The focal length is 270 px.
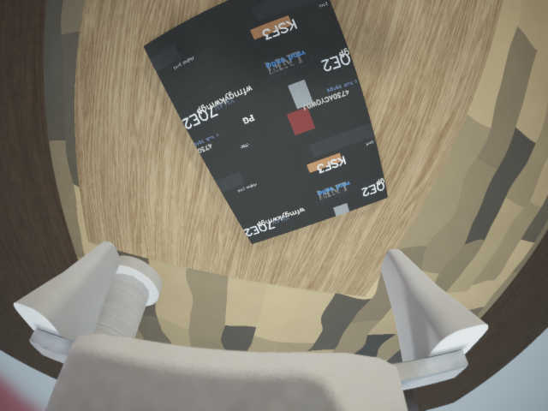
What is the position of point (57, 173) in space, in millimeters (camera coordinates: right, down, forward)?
(-278, -41, 275)

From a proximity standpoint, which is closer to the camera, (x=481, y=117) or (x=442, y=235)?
(x=481, y=117)

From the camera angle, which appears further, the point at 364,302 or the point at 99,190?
the point at 364,302

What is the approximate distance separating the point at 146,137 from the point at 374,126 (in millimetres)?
231

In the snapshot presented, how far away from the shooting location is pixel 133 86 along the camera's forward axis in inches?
8.93

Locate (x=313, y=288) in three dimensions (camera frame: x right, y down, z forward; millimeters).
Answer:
(57, 119, 377)

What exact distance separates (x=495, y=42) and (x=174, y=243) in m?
0.457

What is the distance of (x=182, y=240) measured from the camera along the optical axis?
0.327 m

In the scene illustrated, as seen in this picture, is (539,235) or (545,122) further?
(539,235)

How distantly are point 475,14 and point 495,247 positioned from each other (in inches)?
14.13

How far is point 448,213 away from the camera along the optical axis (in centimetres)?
31.5

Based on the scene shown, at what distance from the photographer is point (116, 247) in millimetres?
334

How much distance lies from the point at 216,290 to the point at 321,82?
308mm

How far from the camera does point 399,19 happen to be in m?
0.195

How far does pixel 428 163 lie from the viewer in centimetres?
27.4

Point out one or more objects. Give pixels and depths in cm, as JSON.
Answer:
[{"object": "book", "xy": [273, 111], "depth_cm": 23.5}]

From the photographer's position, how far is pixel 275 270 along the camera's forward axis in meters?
0.355

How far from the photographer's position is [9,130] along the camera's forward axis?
86.8 centimetres
